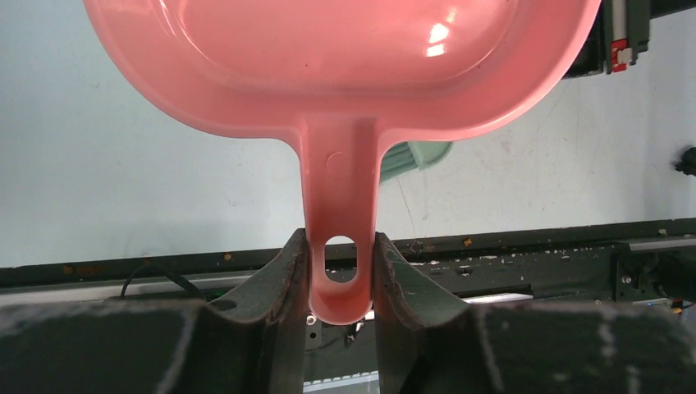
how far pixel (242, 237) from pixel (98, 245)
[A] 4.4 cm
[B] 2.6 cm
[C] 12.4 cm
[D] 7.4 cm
C
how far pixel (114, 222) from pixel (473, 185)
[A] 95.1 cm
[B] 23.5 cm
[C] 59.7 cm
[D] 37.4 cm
D
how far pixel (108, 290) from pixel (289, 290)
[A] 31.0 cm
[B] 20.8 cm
A
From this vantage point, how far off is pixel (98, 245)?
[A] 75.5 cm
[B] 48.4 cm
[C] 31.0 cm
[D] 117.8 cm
C
